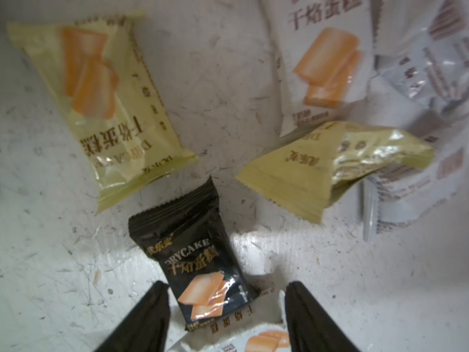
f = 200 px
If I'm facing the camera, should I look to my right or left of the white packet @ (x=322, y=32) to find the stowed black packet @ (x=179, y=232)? Right.
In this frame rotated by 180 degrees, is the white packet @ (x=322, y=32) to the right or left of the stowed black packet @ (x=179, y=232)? Left.
